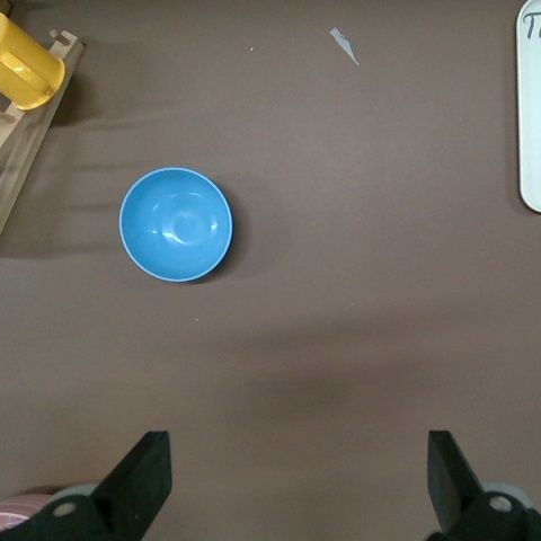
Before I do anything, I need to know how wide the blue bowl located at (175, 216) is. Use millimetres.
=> 134 millimeters.
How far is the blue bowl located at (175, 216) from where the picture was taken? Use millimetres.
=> 548 millimeters.
